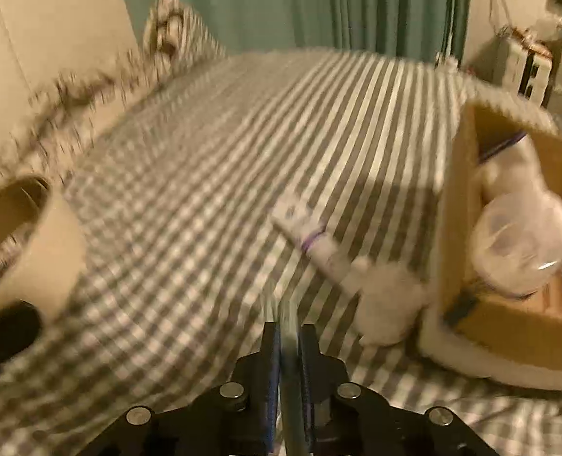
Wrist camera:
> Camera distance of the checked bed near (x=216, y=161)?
13.3 inches
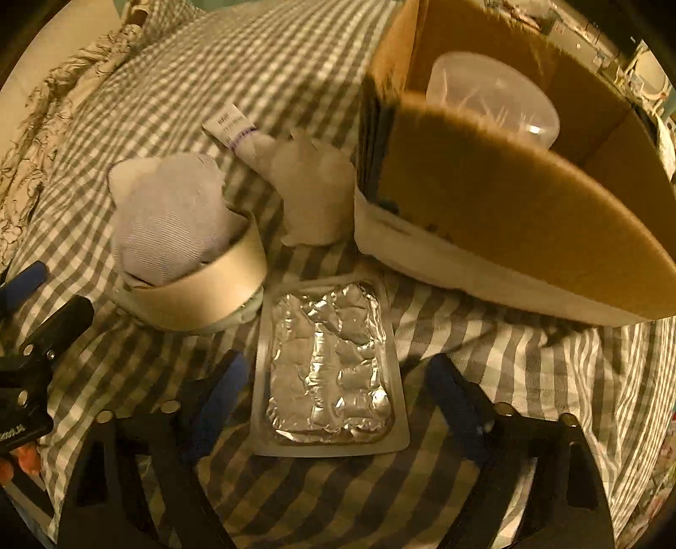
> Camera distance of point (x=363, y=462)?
3.7 inches
